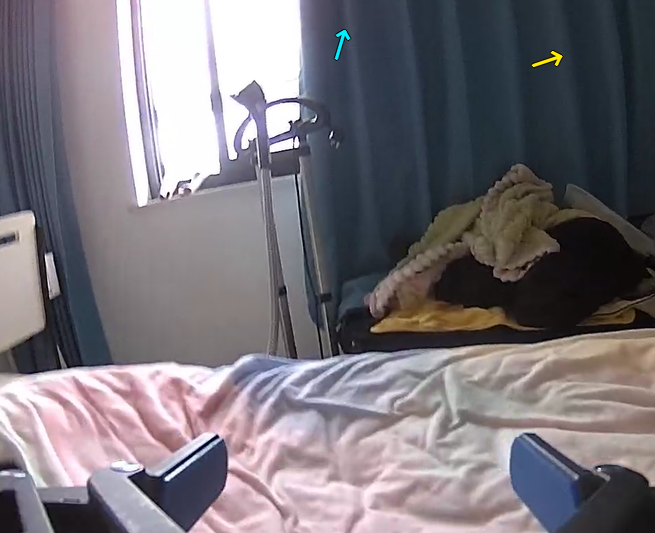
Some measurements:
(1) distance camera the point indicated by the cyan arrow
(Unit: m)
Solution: About 1.51 metres.
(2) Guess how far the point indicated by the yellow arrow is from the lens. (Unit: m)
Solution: About 1.40 metres.
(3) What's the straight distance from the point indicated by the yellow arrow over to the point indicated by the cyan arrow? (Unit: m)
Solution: About 0.67 metres.
